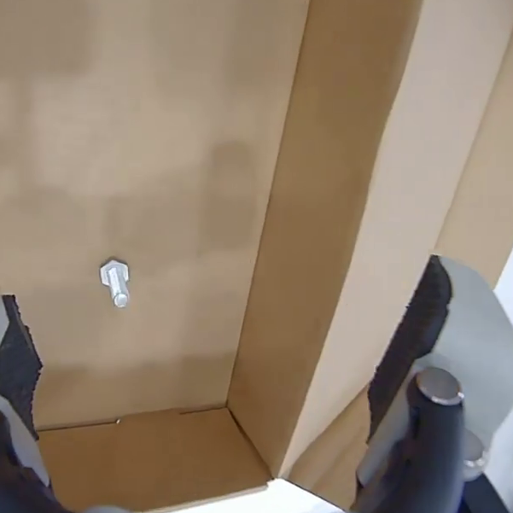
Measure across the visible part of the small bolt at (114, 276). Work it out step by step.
Real size ≈ 2.5 cm
Endpoints: (114, 259), (114, 306)
Size in pixels = 306 - 259 = 47 px
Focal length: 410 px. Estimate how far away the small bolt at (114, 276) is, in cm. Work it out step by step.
Depth = focal length · real size / size in pixels = 410 · 2.5 / 47 = 21.8 cm
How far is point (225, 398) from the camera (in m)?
0.279
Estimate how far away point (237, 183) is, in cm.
21.6
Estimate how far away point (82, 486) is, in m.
0.210
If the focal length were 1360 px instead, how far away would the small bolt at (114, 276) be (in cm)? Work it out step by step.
Depth = focal length · real size / size in pixels = 1360 · 2.5 / 47 = 72.3 cm
